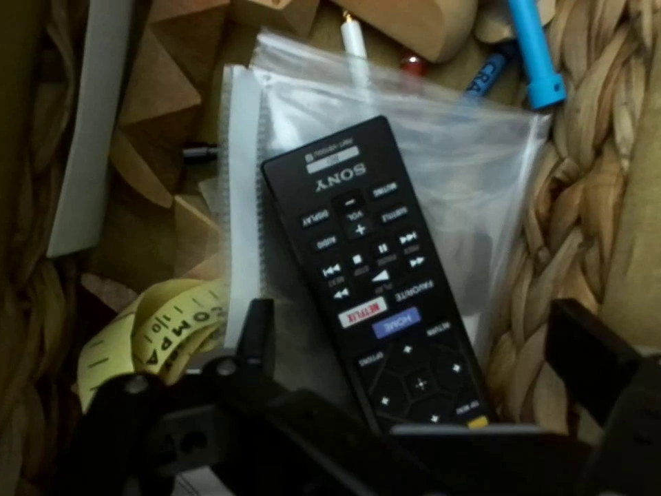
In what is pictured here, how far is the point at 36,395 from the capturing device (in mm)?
142

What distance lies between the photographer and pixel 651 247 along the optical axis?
0.150m

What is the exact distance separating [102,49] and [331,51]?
87mm

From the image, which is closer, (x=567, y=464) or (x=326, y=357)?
(x=567, y=464)

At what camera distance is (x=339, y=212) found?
0.518 feet

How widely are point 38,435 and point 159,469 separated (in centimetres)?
6.0

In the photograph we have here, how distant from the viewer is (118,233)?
6.86 inches

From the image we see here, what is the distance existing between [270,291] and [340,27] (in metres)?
0.108

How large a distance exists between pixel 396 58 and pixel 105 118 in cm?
11.3

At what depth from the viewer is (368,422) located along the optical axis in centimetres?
16.2

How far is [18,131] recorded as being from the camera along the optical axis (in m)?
0.114

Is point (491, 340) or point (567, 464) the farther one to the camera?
point (491, 340)

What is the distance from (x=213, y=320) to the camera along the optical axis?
150 mm

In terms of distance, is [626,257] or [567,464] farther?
[626,257]

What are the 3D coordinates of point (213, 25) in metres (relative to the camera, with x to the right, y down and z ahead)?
(-0.040, -0.076, 0.171)

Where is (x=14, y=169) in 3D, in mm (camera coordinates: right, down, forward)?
(-73, -18, 115)

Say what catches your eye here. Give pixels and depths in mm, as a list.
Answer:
- black Sony remote (379, 275): 160 mm
- yellow tape measure (148, 331): 141 mm

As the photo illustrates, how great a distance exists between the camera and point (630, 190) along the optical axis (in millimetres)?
162
